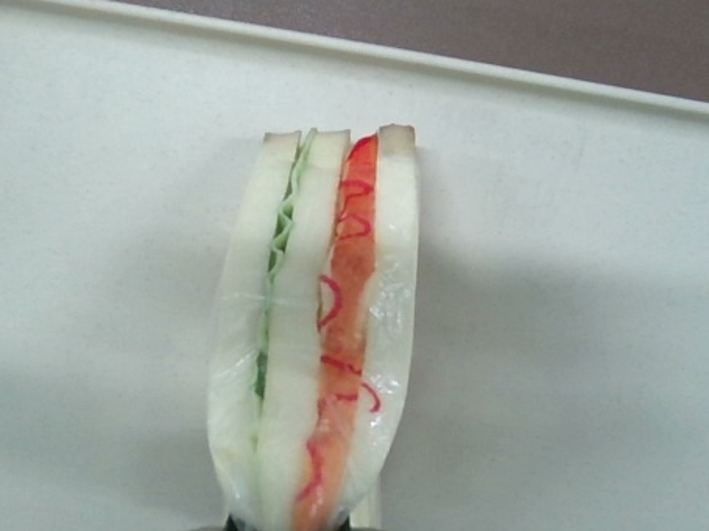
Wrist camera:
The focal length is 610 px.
Guess how far the surface at [250, 514] is from the lens.
118mm
Distance between the surface at [356, 232] and the tray located at [620, 316] please
Don't guess: give "N/A" if it isn't shown.
127mm
How far from the camera would you say the sandwich is? Don't guess: give "N/A" if it isn't shown.
126mm
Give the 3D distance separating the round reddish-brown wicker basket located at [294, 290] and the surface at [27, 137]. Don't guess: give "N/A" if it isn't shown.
N/A
